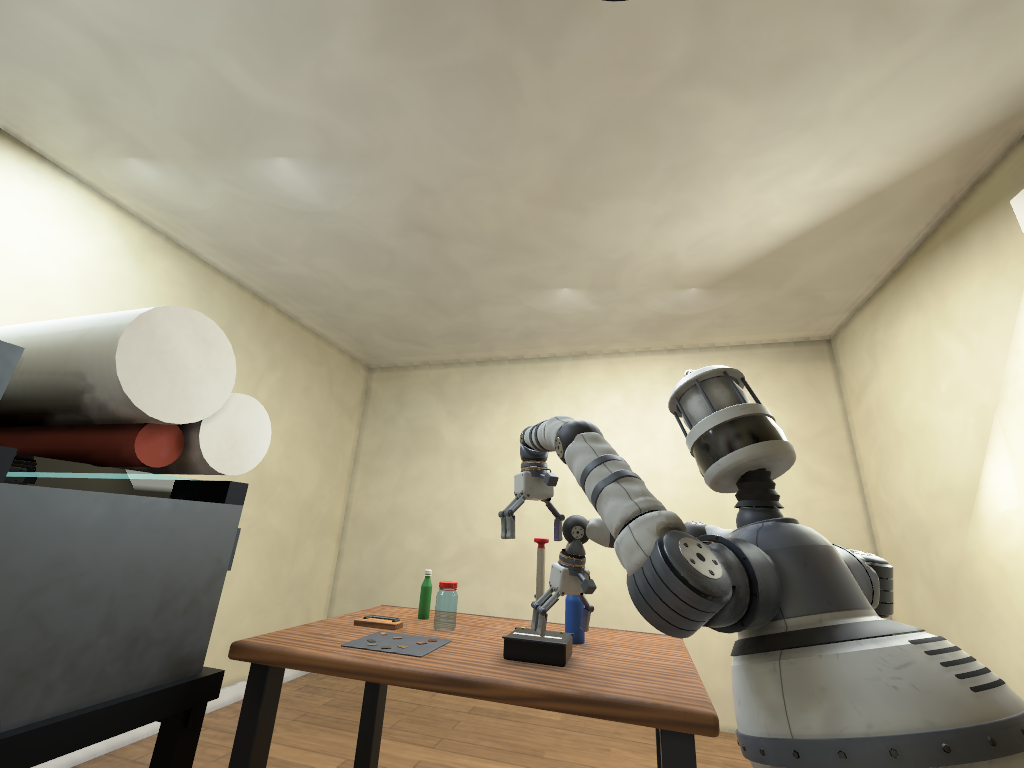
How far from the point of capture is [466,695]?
870mm

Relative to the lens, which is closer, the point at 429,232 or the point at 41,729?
the point at 41,729

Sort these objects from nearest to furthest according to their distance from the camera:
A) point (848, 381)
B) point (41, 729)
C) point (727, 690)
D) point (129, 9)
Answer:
point (41, 729), point (129, 9), point (727, 690), point (848, 381)

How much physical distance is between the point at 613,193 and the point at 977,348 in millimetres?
1738

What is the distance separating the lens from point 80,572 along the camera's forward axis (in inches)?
33.05

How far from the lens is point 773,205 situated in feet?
6.600

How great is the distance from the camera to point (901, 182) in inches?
72.92

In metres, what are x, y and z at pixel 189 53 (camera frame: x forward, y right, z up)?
(1.486, -1.121, 1.149)

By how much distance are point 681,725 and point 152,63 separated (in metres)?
2.482

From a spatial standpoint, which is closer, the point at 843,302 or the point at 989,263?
the point at 989,263

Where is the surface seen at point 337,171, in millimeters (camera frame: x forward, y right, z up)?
(1947, -795, 968)

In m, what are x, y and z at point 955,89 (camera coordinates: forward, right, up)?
(1.474, 1.529, 1.015)

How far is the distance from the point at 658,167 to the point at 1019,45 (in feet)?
3.575

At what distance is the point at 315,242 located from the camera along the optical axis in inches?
96.19

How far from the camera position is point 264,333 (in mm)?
3084

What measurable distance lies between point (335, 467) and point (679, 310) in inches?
121.30

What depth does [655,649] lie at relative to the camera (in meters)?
1.186

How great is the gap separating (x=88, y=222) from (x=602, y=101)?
2481mm

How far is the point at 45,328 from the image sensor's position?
0.995 meters

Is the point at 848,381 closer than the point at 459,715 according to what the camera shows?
No

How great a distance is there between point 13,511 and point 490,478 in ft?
9.768

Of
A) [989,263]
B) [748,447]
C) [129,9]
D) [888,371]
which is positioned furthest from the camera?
[888,371]

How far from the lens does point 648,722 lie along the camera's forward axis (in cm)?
77.6
